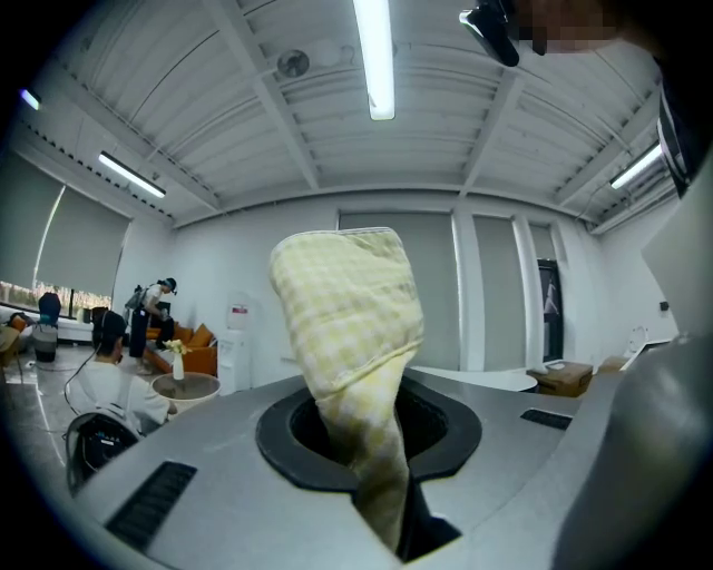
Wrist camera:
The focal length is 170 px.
Let me know how far beyond point (223,183) point (240,199) sits along the viewing direction. [cm] -> 29 cm
How far is point (413,258) from where the picture was taken (cm)? -> 199 cm
Point (413,258) and point (223,183): distance (cm)? -> 290 cm
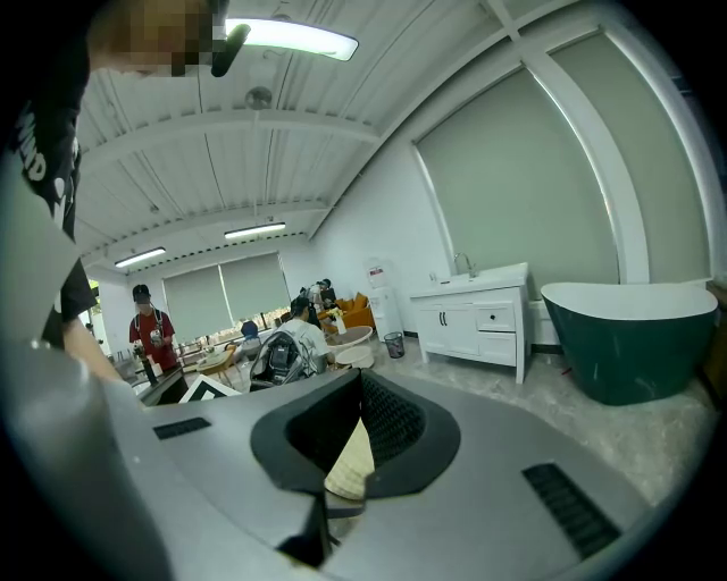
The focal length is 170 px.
Let me know how far beyond point (426,333) point (383,230) sits along the viewing direction. [cm] -> 83 cm
How far is point (410,360) from where the picture was taken (cm)? -> 186 cm
Point (410,360) and point (383,230): distance (cm)? -> 178 cm
